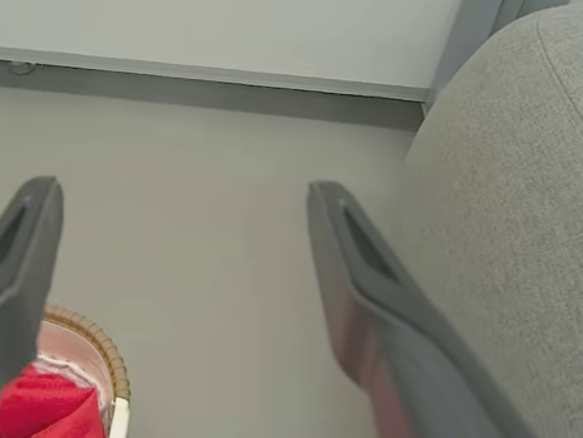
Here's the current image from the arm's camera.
Query: Which lies at a shorter distance from the camera: the spot at pixel 272,187 or the spot at pixel 261,326? Return JSON.
Result: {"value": "spot at pixel 261,326"}
Query: How far back from the lens is the spot at pixel 139,34 in cm? Return JSON.
Result: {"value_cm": 71.8}
Query: What's the range from the camera to the spot at pixel 158,107 in cm? Return JSON.
Result: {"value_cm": 80.8}
Query: Is the spot at pixel 171,301 or is the spot at pixel 50,388 the farther one from the camera? Return JSON.
Result: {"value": "spot at pixel 171,301"}
Query: Camera-to-spot at pixel 100,11 range in cm? Return JSON.
Result: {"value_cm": 69.2}
Query: how far is the spot at pixel 50,388 from the spot at pixel 158,107 in real life
(Unit: cm) Return JSON.
Result: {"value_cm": 49.8}
